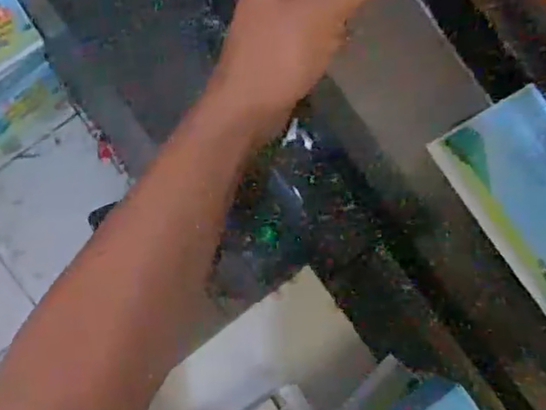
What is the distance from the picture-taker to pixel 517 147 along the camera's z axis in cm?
44.6

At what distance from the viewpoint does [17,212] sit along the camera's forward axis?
1.122 meters

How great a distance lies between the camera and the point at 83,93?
1126 millimetres

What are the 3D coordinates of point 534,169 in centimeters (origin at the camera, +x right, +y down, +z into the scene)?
(17.7, -2.0, 44.7)

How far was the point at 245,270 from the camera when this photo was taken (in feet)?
1.747

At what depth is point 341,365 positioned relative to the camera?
0.528 metres

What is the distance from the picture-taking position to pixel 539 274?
47.2cm

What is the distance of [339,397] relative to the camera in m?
0.511

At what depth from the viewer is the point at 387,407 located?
1.666 feet

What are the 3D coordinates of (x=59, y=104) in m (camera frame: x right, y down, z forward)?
(-0.436, -0.202, 1.123)

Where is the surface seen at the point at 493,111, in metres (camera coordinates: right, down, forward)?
(0.148, -0.061, 0.443)

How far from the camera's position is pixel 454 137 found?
46.0 centimetres
